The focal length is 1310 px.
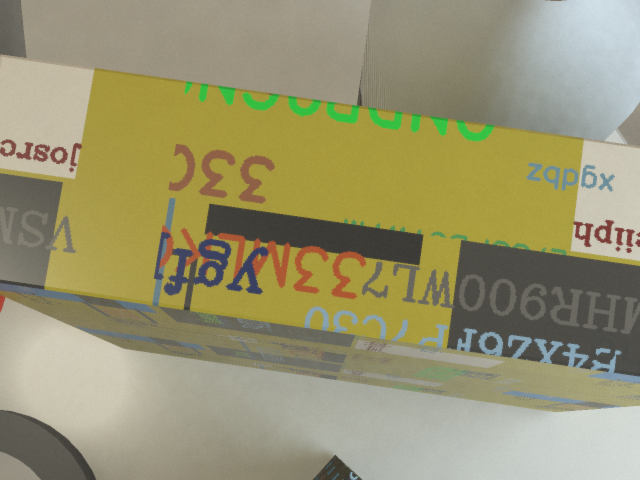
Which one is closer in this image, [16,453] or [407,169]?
[407,169]

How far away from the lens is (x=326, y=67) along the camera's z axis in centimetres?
63.1

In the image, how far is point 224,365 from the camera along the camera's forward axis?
24.03 inches

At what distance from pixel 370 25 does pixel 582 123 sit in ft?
0.228

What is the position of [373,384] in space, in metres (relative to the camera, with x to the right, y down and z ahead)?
(0.024, 0.066, 0.597)

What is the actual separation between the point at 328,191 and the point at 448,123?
3.5cm

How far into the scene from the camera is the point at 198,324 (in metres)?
0.370

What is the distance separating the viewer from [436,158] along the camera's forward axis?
1.084 ft

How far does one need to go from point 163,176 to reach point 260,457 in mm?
299

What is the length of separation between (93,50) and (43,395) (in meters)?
0.166

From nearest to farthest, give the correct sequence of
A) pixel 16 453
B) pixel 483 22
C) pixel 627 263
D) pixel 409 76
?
pixel 627 263 → pixel 483 22 → pixel 409 76 → pixel 16 453

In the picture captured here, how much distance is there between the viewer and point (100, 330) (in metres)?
0.479

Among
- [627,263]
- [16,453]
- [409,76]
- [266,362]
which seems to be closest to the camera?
[627,263]

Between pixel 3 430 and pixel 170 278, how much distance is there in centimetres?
28.6

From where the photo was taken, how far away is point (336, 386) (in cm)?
60.9

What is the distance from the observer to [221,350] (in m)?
0.494

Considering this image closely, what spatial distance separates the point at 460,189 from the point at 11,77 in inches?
4.60

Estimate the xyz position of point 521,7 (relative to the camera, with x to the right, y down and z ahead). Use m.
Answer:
(0.052, -0.060, 0.338)

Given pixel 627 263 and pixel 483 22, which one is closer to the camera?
pixel 627 263

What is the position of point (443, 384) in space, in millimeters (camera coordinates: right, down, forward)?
(47, 55, 504)

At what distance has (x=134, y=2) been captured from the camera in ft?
2.084

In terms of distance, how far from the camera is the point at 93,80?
1.092 ft

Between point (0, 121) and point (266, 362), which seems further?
point (266, 362)
